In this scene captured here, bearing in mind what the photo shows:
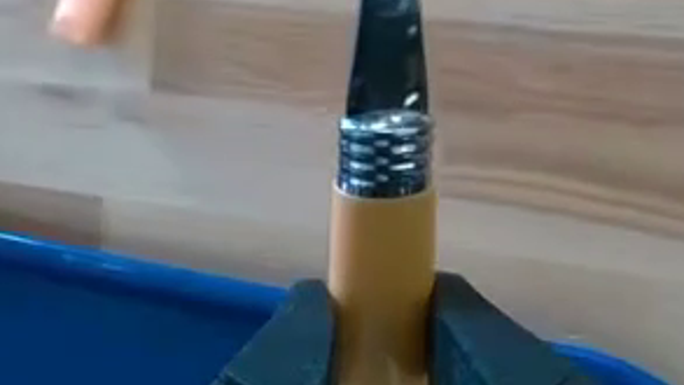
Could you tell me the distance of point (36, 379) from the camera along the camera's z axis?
32.7 centimetres

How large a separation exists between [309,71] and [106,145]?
0.094 m

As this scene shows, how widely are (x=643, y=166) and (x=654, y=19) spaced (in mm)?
47

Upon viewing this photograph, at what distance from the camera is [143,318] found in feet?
1.009

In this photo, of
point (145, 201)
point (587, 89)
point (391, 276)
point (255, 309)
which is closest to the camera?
point (391, 276)

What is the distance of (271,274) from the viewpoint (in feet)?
0.957

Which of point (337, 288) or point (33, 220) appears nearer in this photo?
point (337, 288)

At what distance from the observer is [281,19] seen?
0.281 m

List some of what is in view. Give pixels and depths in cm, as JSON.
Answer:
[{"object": "spoon", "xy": [384, 40], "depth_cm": 8.8}]

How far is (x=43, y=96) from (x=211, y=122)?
0.081m

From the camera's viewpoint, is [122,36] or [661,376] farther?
[122,36]

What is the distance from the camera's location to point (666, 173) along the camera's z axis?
24.7cm

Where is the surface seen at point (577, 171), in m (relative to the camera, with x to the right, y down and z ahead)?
(0.078, -0.007, 0.255)

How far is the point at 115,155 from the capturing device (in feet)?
1.007

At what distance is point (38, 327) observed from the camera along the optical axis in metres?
0.324

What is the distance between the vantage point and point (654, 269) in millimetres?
251

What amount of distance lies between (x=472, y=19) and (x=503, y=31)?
11 mm

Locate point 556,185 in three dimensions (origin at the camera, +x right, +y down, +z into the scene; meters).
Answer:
(0.071, -0.002, 0.258)
